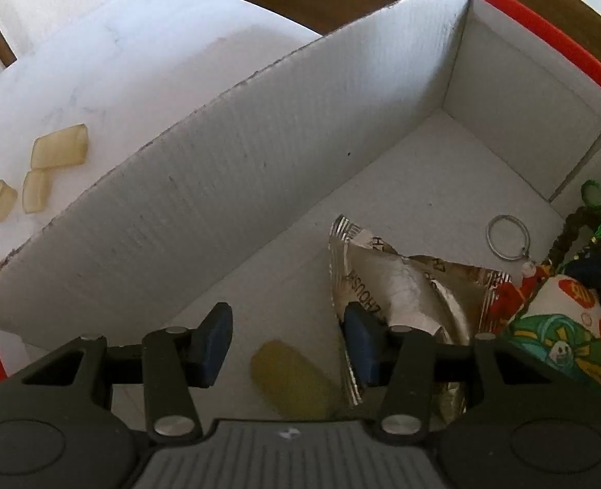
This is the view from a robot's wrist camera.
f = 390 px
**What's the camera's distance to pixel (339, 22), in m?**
Approximately 1.441 m.

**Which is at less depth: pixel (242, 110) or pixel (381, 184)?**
Pixel (242, 110) is nearer.

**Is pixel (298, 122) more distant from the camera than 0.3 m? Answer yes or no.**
no

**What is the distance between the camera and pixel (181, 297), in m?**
The camera is 0.192 m from pixel (181, 297).

